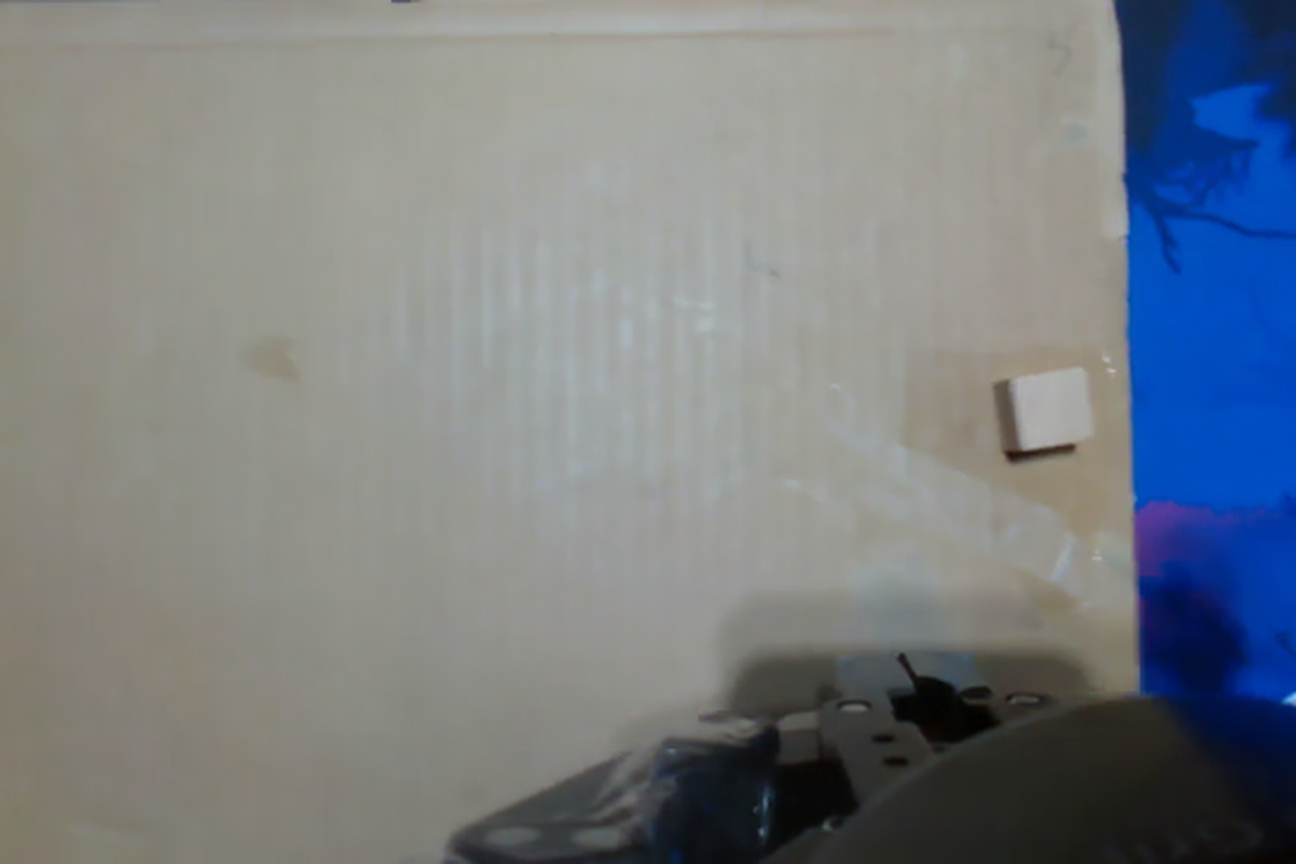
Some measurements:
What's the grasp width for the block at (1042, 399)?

23 millimeters

